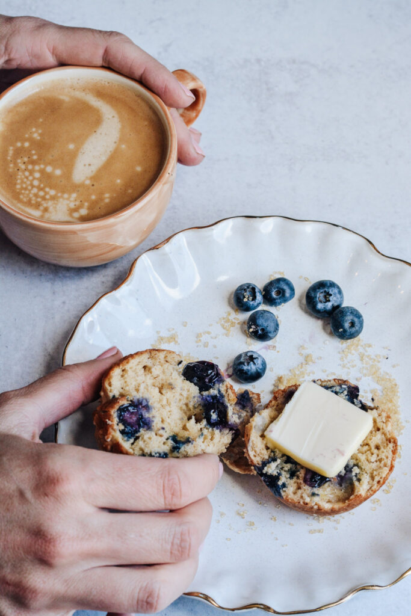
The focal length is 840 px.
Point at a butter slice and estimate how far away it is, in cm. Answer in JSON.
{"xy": [318, 429], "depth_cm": 35.8}
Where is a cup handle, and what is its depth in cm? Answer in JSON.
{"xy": [196, 91], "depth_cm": 43.7}
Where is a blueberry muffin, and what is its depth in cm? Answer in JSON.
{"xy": [169, 408], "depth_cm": 37.0}
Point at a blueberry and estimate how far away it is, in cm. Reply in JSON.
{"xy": [134, 417], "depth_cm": 36.3}
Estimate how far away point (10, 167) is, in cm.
38.6
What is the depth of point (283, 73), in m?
0.492
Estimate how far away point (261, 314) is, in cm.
40.2
